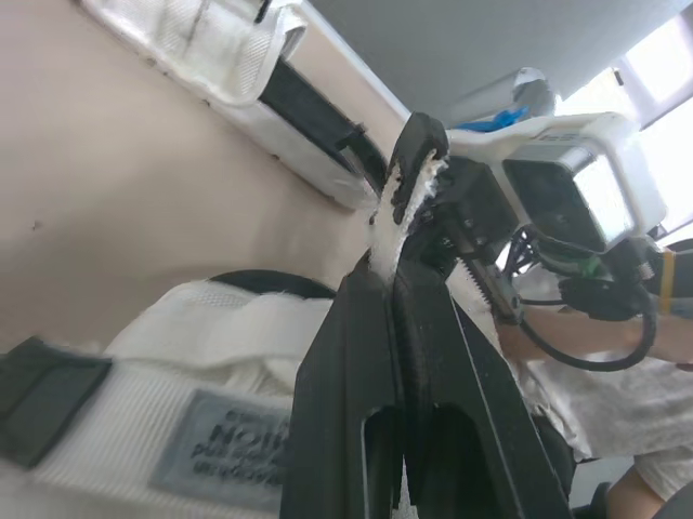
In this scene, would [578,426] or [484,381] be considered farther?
[578,426]

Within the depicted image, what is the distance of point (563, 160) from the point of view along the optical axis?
0.140 m

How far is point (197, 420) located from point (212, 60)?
0.712 ft

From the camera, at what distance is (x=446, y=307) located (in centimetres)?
7.2

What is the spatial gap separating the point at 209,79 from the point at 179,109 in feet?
0.083

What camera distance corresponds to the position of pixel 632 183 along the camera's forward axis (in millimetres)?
141

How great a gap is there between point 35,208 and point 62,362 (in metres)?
0.086

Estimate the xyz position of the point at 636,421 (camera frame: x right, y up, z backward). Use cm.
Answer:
(56.1, -31.8, -82.3)

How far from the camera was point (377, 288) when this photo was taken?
0.250 feet

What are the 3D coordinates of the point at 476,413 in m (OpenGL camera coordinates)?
(0.017, -0.020, -0.056)

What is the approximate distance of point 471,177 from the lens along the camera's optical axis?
175 millimetres

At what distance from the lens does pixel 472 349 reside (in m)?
0.065

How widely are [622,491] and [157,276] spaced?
932 millimetres

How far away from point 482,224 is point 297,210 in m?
0.130

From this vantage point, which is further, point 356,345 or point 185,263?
point 185,263

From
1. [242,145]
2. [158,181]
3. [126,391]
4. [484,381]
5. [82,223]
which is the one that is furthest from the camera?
[242,145]

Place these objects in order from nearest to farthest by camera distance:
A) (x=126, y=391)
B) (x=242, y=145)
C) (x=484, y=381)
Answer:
(x=484, y=381)
(x=126, y=391)
(x=242, y=145)

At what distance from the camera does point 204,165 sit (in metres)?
0.226

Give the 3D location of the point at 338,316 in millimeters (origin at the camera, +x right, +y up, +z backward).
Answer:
(-1, -10, -70)

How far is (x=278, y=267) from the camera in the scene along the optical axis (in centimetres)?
22.3

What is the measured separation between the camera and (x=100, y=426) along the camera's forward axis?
77mm

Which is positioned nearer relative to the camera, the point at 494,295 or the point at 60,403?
the point at 60,403

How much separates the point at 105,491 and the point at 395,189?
7.8cm
